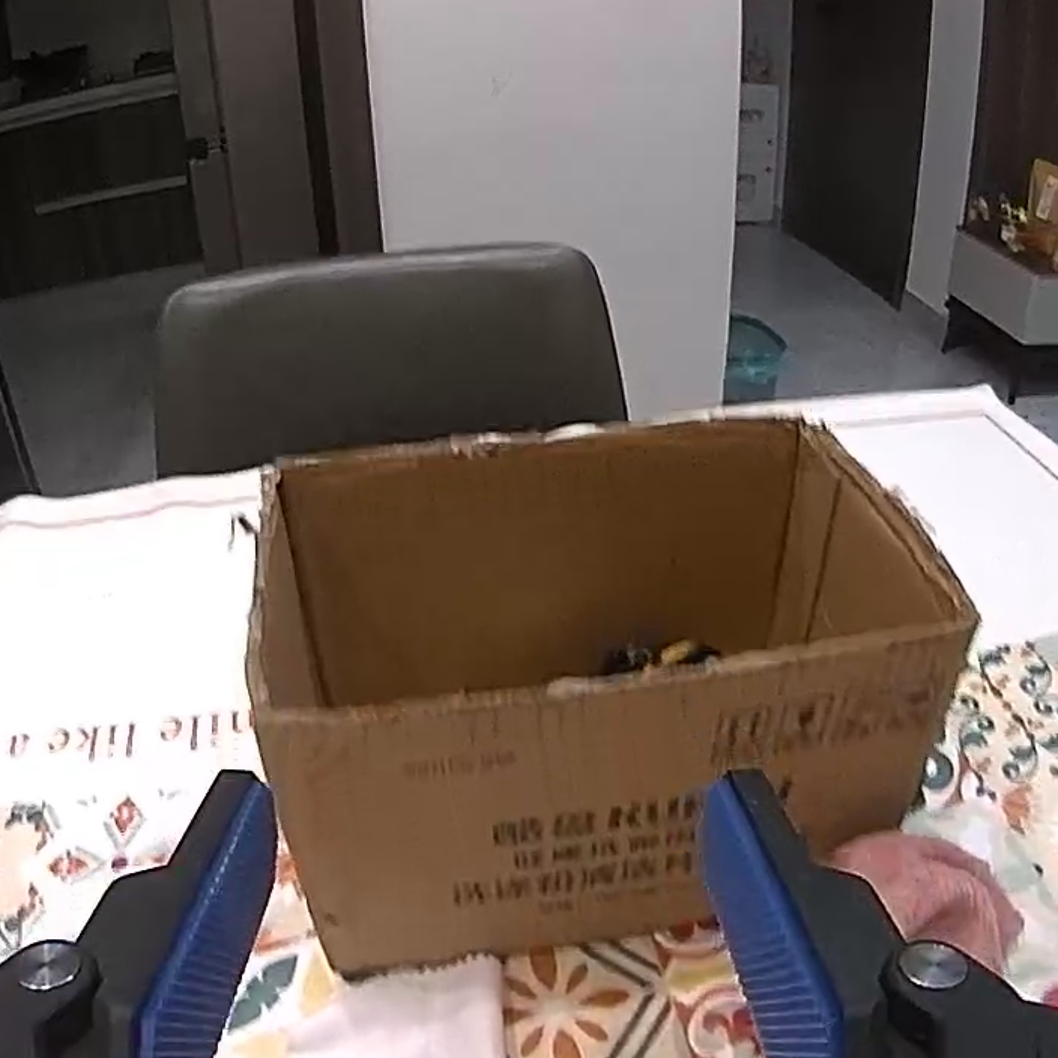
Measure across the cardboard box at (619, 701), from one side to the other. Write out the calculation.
Actual size ≈ 20.2 cm
Opposite edges: (580, 433), (652, 928)
Size in pixels = sqrt((652 - 580)^2 + (928 - 433)^2) = 500 px
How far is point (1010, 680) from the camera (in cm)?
45.2
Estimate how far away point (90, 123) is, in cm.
282.1
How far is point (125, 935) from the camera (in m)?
0.09
